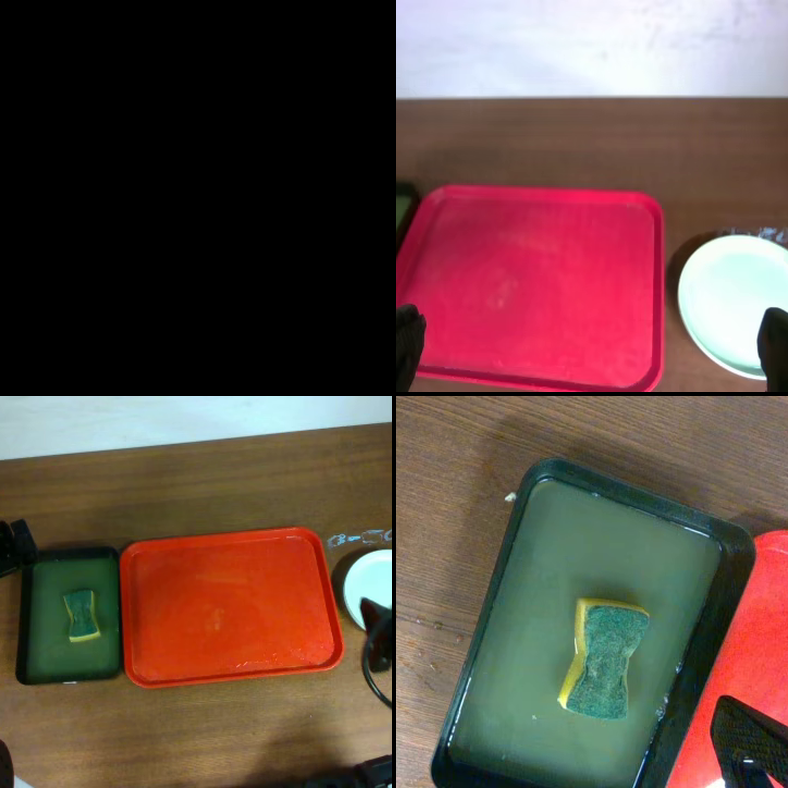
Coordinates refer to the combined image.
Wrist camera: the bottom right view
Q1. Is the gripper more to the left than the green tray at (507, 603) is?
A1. no

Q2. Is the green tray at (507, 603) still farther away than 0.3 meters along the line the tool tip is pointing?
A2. no

